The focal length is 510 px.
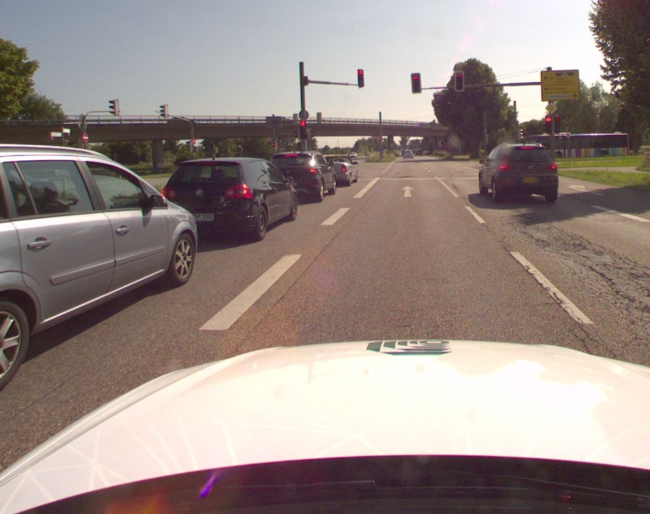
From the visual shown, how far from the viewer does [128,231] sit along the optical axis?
517 centimetres

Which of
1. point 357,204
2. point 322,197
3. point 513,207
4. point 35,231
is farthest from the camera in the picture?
point 322,197

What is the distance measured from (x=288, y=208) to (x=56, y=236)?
6.91 meters

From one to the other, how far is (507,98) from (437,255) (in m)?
69.3

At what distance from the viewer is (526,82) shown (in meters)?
30.4

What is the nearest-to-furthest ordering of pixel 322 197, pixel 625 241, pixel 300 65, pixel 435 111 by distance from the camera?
pixel 625 241 < pixel 322 197 < pixel 300 65 < pixel 435 111

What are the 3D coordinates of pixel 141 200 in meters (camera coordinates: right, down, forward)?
(-1.76, -0.58, 5.33)

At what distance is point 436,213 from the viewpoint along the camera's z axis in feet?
38.8

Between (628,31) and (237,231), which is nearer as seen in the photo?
(237,231)

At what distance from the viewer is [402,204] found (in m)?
13.9

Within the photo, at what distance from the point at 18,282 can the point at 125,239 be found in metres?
1.34

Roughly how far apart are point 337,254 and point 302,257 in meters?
0.52

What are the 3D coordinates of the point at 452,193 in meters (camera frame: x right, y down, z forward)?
(4.41, -2.05, 16.68)

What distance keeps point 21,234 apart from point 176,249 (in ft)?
7.50

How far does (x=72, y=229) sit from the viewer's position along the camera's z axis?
4.38m

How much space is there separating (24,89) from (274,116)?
38340 millimetres

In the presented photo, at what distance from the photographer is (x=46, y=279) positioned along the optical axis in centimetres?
411

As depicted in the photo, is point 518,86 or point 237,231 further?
point 518,86

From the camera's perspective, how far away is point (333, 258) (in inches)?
289

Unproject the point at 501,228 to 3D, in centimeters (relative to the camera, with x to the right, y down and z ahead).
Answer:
(337, -49, 928)

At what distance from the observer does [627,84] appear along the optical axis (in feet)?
59.3

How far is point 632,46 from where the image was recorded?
53.1 ft

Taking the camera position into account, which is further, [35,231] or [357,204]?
[357,204]
